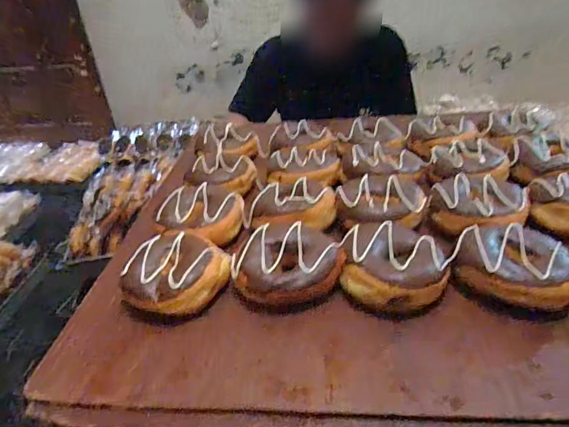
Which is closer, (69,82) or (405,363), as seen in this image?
(405,363)

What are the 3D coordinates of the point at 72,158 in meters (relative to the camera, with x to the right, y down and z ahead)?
(-1.068, -0.277, 2.029)

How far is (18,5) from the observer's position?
6.658ft

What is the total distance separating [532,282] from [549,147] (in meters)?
0.267

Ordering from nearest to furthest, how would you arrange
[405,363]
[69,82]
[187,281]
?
[405,363], [187,281], [69,82]

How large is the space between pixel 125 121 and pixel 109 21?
507 millimetres

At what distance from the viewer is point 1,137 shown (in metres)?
2.366

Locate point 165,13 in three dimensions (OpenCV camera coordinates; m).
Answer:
(-0.587, -0.986, 1.995)

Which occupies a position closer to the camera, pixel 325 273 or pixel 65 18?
pixel 325 273

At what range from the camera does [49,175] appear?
6.288 ft

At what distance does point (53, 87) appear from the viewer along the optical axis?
7.259 ft

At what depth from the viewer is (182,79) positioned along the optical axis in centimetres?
217.0

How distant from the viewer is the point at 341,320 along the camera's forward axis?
0.352 m

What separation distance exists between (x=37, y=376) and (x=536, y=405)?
0.375 metres

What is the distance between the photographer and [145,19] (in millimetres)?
2009

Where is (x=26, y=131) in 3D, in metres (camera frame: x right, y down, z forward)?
(-1.512, -0.477, 2.359)

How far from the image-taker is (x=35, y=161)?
2071 millimetres

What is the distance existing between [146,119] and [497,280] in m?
2.216

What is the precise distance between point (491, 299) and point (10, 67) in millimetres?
2621

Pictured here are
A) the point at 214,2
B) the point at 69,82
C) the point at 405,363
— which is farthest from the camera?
the point at 69,82

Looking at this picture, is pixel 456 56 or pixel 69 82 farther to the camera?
pixel 69 82

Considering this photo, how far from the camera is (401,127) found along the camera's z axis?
62.2 cm

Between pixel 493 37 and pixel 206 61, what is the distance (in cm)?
147.9
